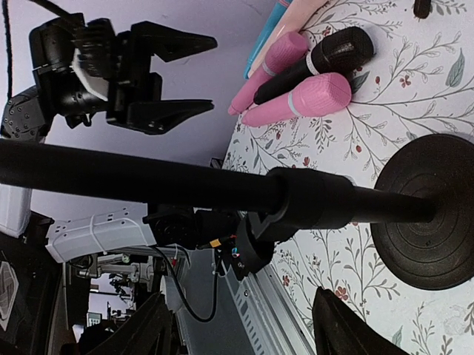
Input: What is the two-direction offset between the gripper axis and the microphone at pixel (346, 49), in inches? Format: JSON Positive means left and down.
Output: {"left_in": -4.0, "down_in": -4.3}
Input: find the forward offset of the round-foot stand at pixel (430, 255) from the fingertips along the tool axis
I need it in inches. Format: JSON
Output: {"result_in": 1.2}
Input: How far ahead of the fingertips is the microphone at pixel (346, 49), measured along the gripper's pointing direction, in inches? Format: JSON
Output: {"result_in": 6.8}
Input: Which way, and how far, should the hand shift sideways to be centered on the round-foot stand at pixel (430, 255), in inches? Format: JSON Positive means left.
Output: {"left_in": -5.0}
